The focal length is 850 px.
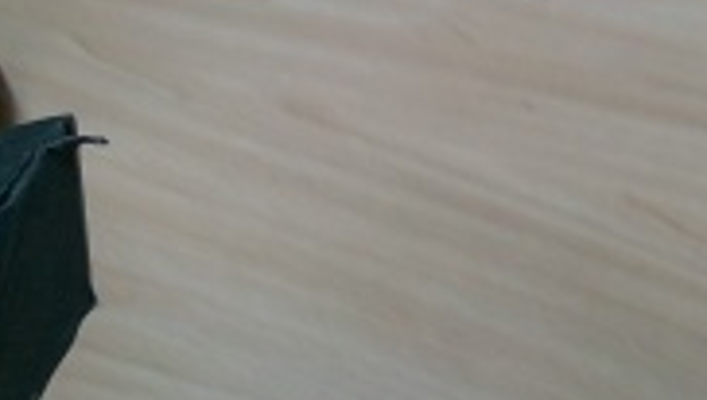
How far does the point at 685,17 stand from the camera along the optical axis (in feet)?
1.03

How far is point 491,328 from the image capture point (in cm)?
23.2

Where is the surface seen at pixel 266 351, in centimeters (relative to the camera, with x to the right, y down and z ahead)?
(-2.3, 3.9, 23.0)

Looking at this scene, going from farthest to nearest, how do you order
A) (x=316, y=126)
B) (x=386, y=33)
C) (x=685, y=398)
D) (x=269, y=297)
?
(x=386, y=33)
(x=316, y=126)
(x=269, y=297)
(x=685, y=398)

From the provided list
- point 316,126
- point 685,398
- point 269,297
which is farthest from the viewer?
point 316,126

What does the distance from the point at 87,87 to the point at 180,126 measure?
42 mm

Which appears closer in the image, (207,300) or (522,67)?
(207,300)

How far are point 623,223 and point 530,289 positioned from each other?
3.8 cm

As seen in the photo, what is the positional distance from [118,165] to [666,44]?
0.20 m

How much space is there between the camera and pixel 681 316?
0.23 metres

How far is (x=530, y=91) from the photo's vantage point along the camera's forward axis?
290 millimetres

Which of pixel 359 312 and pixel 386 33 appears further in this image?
pixel 386 33

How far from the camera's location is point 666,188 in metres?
0.26

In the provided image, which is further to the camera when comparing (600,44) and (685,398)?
(600,44)

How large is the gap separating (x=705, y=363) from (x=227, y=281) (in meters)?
0.13

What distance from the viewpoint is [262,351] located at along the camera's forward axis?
230 millimetres

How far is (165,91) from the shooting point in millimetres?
297

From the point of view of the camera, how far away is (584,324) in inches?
9.12

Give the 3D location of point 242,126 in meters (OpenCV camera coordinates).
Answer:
(-0.037, -0.025, 0.284)

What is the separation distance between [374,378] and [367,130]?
0.295 feet

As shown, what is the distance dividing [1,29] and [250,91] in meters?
0.11

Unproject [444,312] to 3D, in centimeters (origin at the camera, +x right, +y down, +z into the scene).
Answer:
(2.5, 3.0, 23.6)

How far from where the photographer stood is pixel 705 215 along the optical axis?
25.3 centimetres
